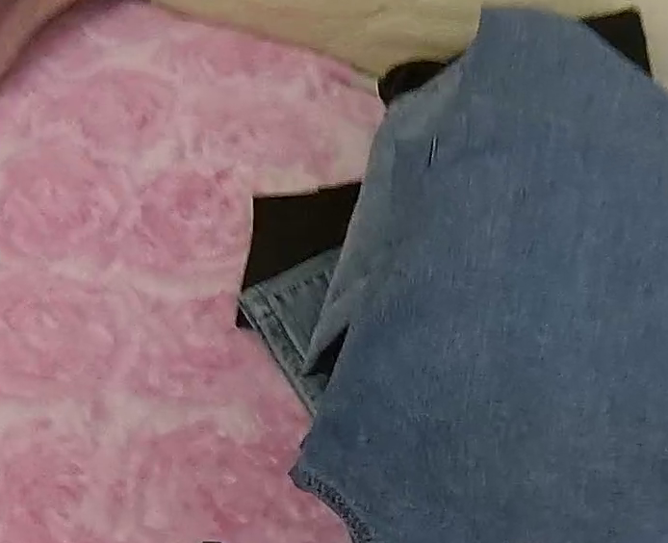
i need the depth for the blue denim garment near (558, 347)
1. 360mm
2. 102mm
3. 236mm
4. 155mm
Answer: 1
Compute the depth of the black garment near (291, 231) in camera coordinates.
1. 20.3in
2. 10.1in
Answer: 1
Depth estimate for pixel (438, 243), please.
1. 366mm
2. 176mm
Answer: 1
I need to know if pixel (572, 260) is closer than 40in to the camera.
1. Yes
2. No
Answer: 1
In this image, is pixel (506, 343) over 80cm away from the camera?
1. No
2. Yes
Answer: 1
